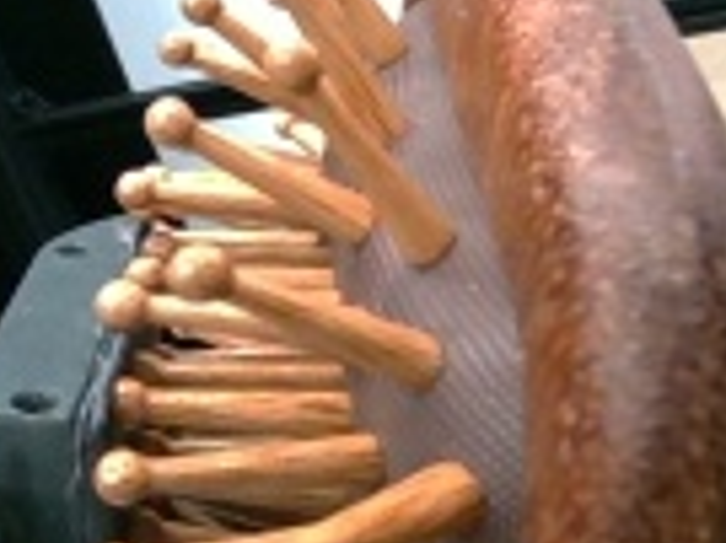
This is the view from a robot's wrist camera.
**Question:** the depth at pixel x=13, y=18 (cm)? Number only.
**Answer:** 138.2

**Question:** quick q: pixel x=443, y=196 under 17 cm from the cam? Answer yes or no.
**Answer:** yes

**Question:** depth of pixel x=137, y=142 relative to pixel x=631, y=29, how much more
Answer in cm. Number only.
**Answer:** 130.2

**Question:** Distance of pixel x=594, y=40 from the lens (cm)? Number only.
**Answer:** 7.3

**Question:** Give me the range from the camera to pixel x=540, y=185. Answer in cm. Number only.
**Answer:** 6.9

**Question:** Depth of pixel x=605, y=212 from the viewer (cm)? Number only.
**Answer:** 6.6

